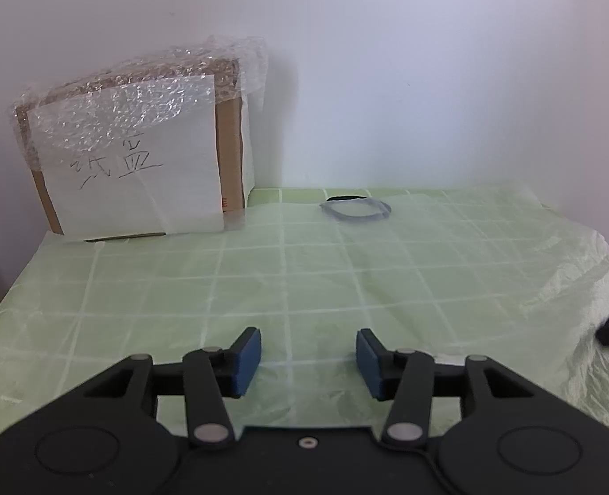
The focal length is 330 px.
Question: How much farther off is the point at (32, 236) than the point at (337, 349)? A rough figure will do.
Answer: 158 mm

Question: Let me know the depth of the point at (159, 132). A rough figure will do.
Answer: 236 mm

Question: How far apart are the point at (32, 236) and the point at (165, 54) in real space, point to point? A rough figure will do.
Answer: 312 mm

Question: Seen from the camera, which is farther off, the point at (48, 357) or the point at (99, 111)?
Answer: the point at (99, 111)

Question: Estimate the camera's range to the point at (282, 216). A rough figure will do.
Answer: 341 mm

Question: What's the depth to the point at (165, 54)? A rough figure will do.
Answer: 274 mm

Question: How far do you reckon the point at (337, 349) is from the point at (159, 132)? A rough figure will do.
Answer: 211 mm

